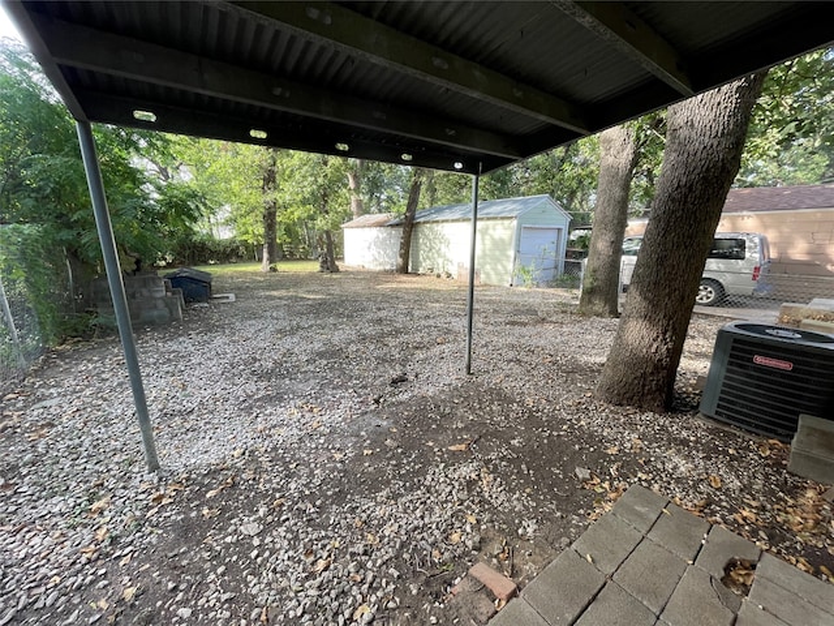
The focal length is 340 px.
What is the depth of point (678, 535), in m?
1.74
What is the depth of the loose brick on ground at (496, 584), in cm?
150.6
